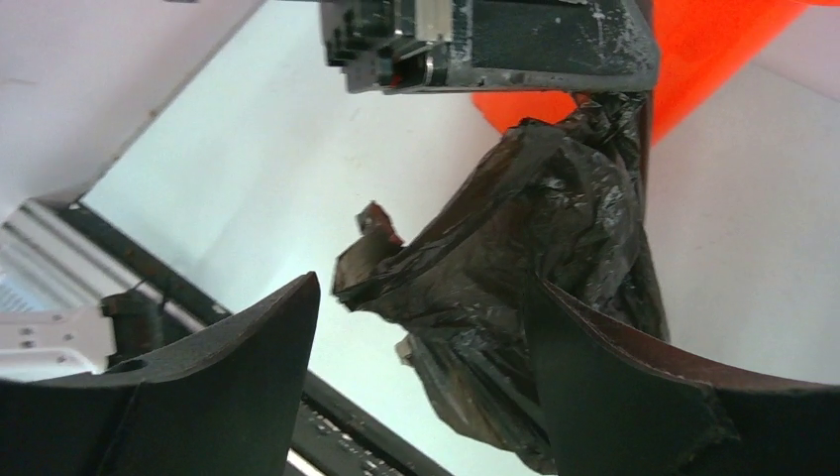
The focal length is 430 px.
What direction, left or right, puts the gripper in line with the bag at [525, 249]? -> Right.
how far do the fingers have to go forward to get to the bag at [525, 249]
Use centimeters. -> Around 2 cm.
